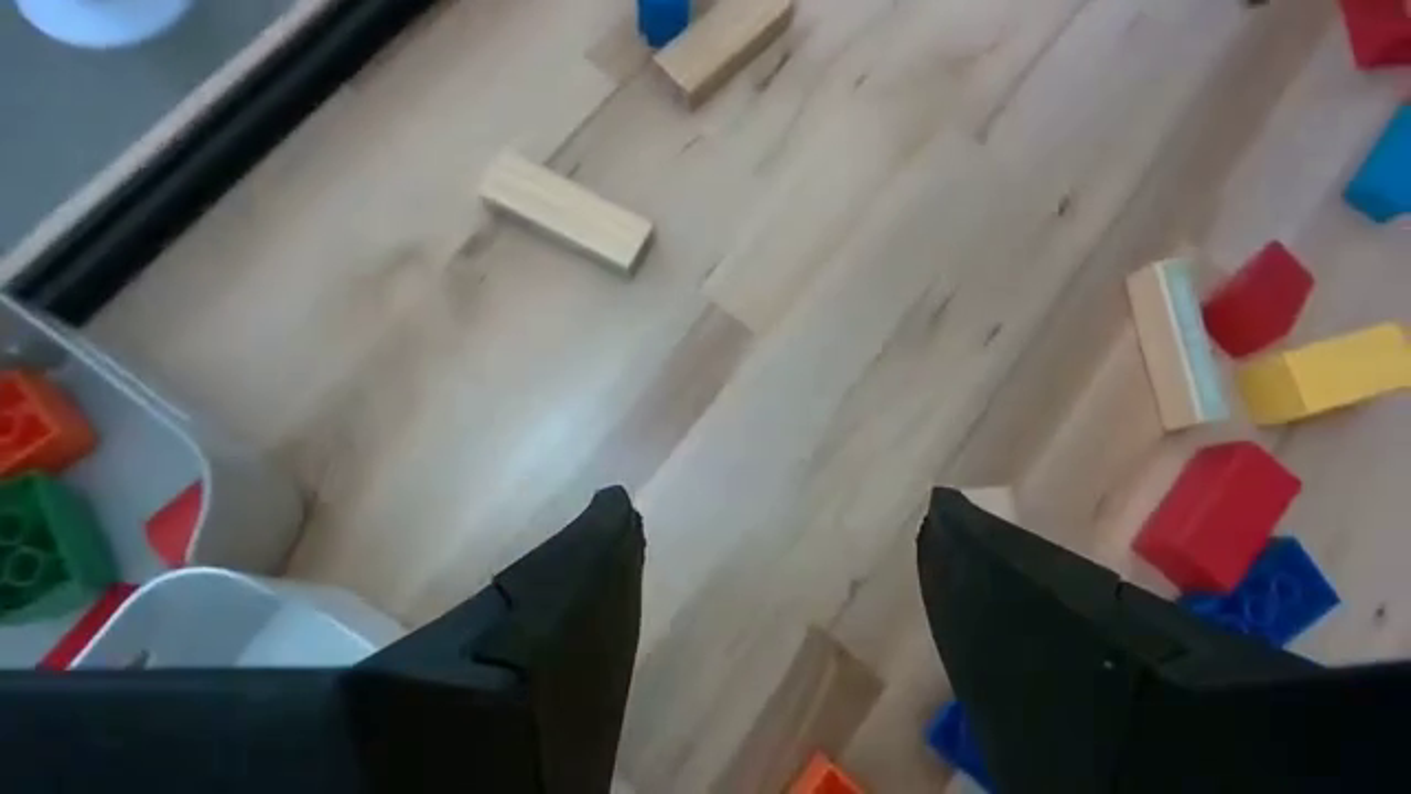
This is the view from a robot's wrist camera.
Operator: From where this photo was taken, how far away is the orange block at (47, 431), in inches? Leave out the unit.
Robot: 10.6
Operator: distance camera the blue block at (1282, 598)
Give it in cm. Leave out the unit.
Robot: 29.6
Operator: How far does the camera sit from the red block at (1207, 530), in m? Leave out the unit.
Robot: 0.290
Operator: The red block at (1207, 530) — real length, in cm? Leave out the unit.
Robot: 6.7
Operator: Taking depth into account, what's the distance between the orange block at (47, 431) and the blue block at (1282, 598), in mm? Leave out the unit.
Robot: 499
